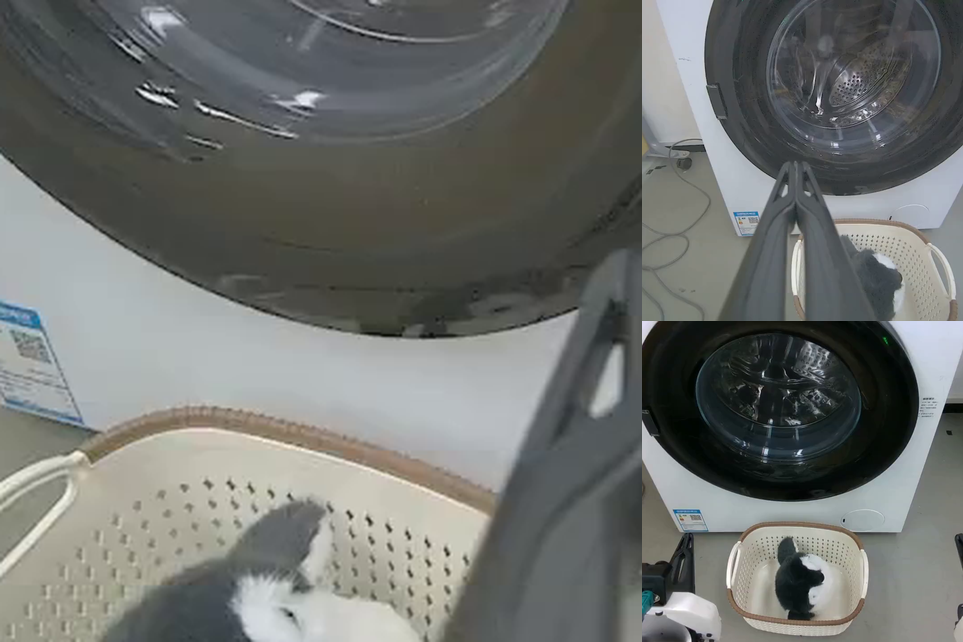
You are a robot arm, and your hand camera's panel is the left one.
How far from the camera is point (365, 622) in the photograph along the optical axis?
54.8cm

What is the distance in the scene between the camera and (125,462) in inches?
25.52

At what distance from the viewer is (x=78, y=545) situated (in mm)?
645

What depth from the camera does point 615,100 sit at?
1.322 feet

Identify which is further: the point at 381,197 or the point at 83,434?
the point at 83,434

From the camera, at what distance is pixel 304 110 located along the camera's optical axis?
1.799ft

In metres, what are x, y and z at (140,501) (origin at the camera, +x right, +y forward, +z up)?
(-0.097, 0.664, -0.102)

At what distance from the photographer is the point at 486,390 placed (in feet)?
1.963

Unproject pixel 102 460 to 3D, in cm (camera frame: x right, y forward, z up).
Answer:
(-11.3, 63.8, -7.4)

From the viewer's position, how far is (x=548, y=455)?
0.085 m

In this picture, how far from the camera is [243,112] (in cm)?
55.3

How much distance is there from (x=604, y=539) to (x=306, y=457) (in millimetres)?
557

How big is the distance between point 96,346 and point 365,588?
0.239 meters

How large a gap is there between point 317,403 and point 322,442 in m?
0.065

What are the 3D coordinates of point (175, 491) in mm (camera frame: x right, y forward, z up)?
(-79, 671, -98)

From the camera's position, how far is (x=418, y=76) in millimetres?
510

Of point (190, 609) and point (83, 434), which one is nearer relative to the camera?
point (190, 609)

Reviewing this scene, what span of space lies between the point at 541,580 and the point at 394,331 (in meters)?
0.464

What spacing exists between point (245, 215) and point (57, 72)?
11.8 centimetres

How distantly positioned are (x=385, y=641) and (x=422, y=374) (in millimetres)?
147
